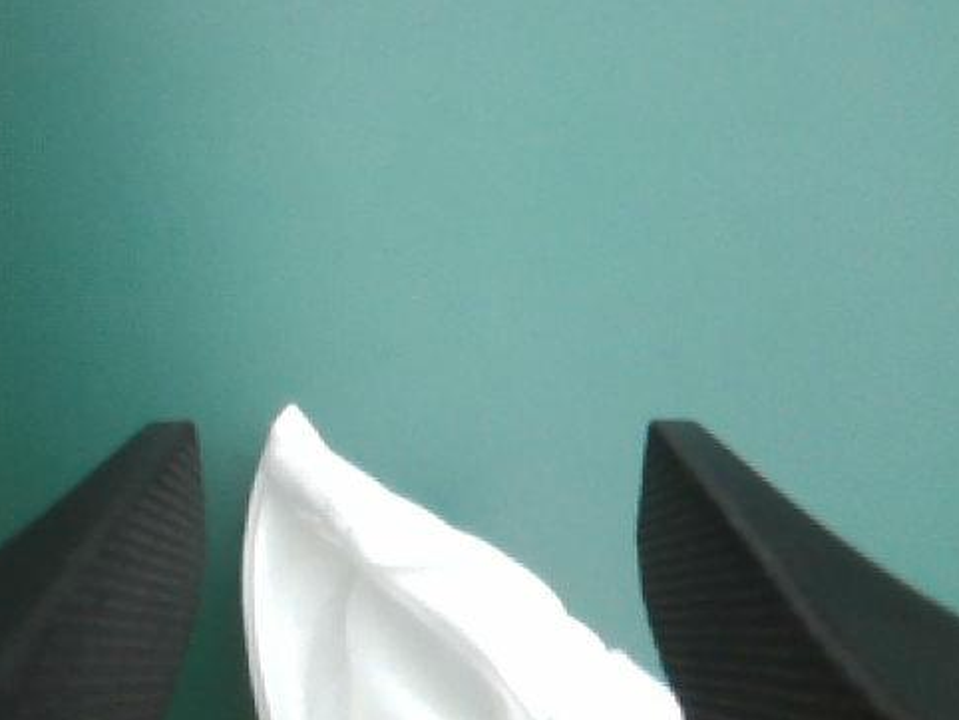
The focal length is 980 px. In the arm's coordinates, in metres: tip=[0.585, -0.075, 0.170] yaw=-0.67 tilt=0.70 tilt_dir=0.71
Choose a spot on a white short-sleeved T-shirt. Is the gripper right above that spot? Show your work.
White short-sleeved T-shirt: pixel (390, 641)
Going straight down, the gripper lands at: (373, 514)
Error right in the picture ≈ 0.004 m
Error up in the picture ≈ -0.023 m
Picture right, in the arm's axes = (cos(yaw), sin(yaw)) = (cos(-0.67), sin(-0.67)) = (0.784, -0.621)
Picture up, in the arm's axes = (-sin(yaw), cos(yaw)) = (0.621, 0.784)
Move = error right × picture right + error up × picture up = 0.004 × (0.784, -0.621) + (-0.023) × (0.621, 0.784) = (-0.011, -0.021) m
New position = tip + move = (0.585, -0.075) + (-0.011, -0.021) = (0.574, -0.096) m
Distance to move = √((-0.011)² + (-0.021)²) = 0.024 m
Lined up (within 0.02 m)? 0.024 ≥ 0.02, so no
